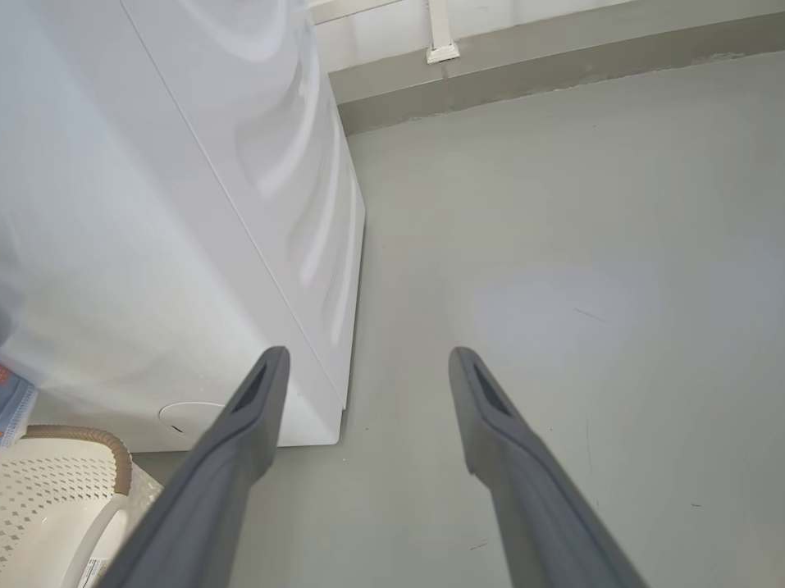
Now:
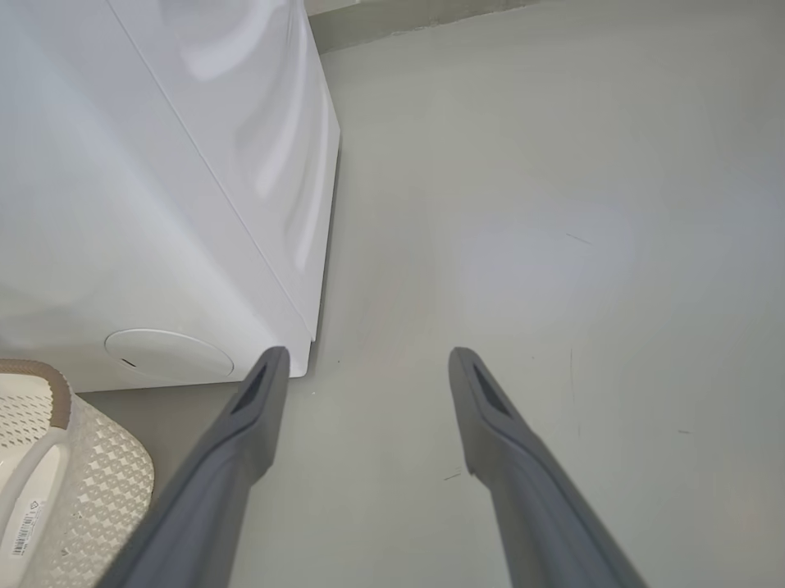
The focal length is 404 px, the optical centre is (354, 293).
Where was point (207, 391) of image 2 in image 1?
hidden
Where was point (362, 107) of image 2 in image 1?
[385, 186]
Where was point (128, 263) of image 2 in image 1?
[195, 350]
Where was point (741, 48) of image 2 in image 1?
[735, 137]
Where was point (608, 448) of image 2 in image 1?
[623, 523]
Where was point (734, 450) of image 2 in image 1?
[742, 528]
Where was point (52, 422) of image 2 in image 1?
[117, 489]
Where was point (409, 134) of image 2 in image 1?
[429, 213]
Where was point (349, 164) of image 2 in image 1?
[373, 239]
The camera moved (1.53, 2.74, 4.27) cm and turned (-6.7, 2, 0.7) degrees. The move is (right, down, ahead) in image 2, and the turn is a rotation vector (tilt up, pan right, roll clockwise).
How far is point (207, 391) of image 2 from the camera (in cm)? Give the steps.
Same point in image 1: hidden, so can't triangulate
Depth by eye ≈ 42.7 cm
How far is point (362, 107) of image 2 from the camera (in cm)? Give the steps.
Same point in image 1: (385, 186)
Lens distortion: small
With the camera's turn undone = (385, 186) rotated by (6.7, -2, -0.7) degrees = (370, 134)
Disparity in y = 134 - 107 = 27 px
Pixels from centre = 134 - 293 = -159 px
Depth = (focal length · move down - pixels from centre · move ahead) / disparity = (404 · 2.74 - (-159) · 4.27) / 27 = (1106.96 - (-678.93)) / 27 = 1785.89 / 27 = 66.1 cm
